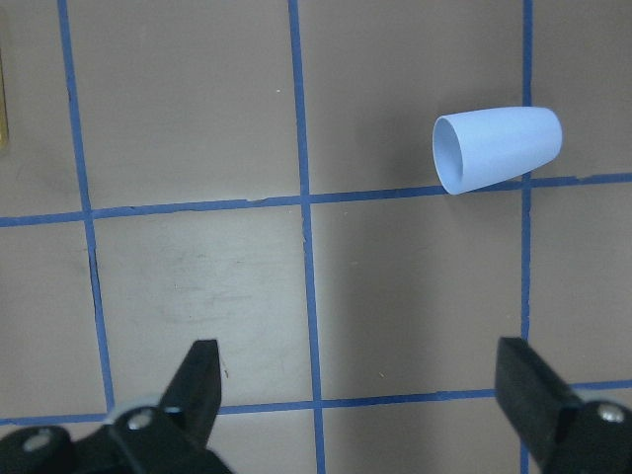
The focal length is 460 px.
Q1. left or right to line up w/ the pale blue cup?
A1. Right.

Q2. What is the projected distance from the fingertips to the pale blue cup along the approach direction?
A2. Roughly 11.8 in.

